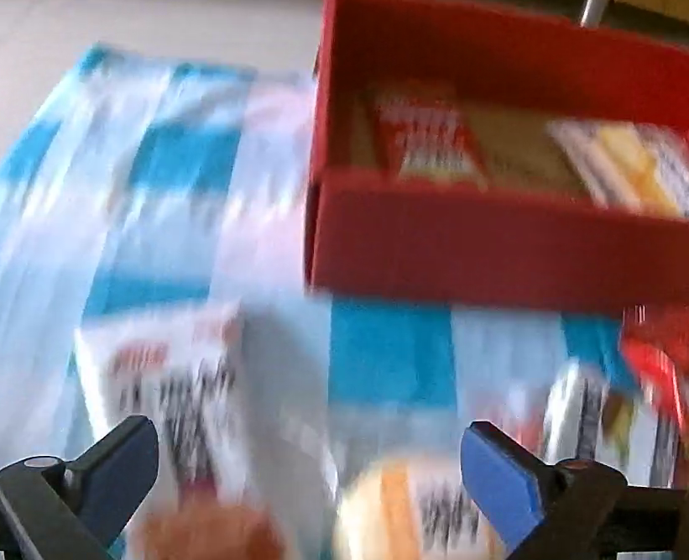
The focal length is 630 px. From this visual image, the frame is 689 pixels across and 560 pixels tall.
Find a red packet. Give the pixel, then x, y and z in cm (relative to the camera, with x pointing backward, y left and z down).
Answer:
(429, 136), at (-34.9, -4.8, -8.1)

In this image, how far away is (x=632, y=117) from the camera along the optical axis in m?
0.398

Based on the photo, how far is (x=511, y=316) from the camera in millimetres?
286

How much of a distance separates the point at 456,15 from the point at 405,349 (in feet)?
0.699

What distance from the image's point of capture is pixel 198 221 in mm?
303

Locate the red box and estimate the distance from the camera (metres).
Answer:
(559, 249), 0.251 metres

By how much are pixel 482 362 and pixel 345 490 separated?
0.085m

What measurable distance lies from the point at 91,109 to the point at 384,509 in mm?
291

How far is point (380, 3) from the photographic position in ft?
1.152

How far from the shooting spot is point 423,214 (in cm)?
23.9

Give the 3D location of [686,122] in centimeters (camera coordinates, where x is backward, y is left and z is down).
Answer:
(-40.2, -25.2, -11.5)

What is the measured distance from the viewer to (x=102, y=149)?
328mm

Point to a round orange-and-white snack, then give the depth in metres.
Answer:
(420, 526), 0.182 metres

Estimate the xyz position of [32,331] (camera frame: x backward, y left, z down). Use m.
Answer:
(-0.254, 0.138, 0.023)

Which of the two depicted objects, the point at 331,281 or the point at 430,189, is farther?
the point at 331,281

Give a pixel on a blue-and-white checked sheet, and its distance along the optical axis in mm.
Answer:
[181,157], 330 mm

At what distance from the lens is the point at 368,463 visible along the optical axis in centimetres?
23.7

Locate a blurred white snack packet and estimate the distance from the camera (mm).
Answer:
(181,392), 229 mm

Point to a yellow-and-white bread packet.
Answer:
[639,170]

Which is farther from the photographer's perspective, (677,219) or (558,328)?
(558,328)

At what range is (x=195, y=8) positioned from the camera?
914 millimetres

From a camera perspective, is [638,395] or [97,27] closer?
[638,395]

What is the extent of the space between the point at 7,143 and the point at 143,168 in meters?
0.524
